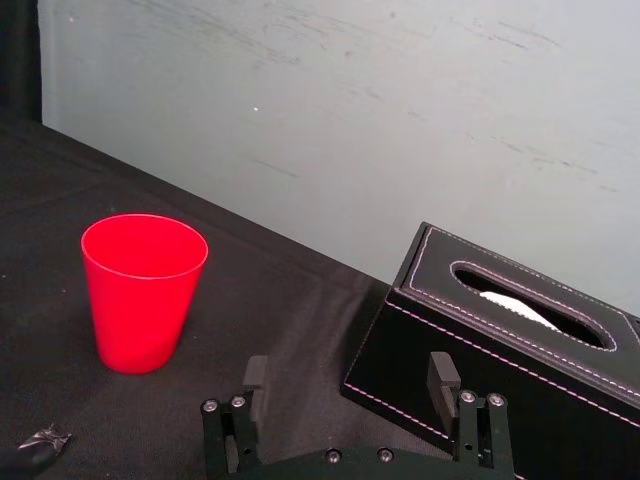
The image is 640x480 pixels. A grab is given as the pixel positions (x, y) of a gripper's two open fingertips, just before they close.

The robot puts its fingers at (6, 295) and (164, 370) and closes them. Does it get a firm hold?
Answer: No

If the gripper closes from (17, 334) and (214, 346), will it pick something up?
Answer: No

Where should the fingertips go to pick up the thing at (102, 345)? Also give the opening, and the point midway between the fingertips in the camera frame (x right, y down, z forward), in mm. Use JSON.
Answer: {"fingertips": [[58, 281], [218, 290]], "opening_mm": 85, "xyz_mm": [-105, 23, 228]}

